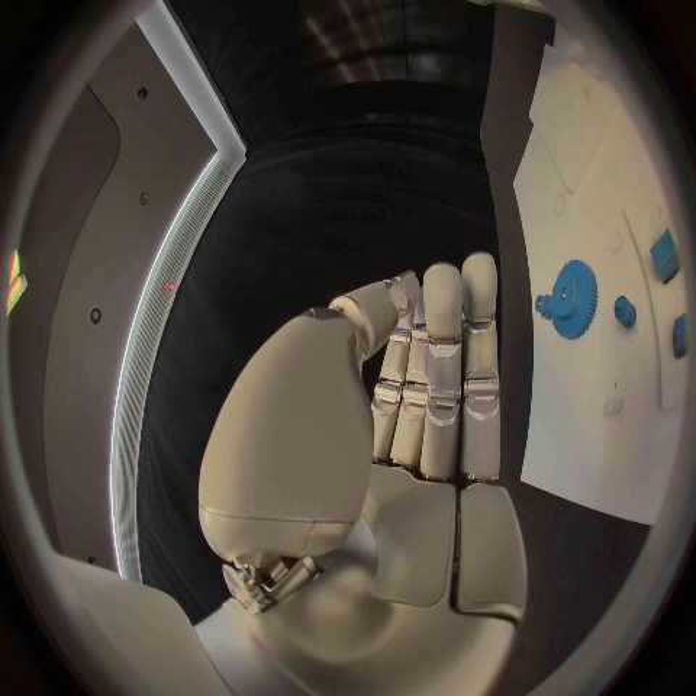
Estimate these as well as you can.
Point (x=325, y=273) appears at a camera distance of 0.736 meters.
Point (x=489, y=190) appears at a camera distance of 0.679 meters.
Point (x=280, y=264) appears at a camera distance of 0.802 meters.
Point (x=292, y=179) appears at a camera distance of 0.952 meters.
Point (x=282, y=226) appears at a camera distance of 0.862 meters.
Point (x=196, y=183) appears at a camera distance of 0.968 meters.
